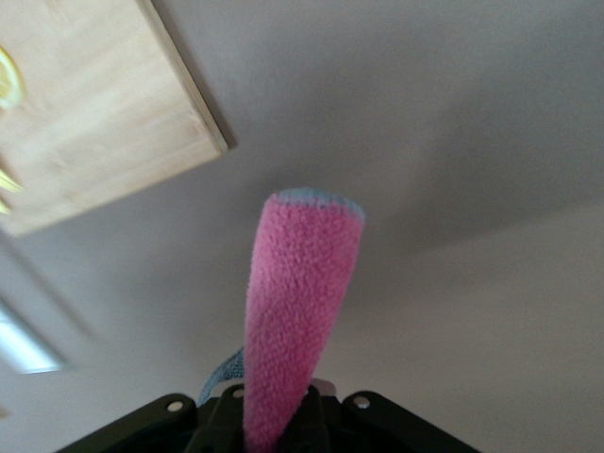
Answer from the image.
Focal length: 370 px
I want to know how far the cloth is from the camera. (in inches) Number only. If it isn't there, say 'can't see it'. 4.8
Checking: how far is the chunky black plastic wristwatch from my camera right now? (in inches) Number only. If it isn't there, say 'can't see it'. can't see it
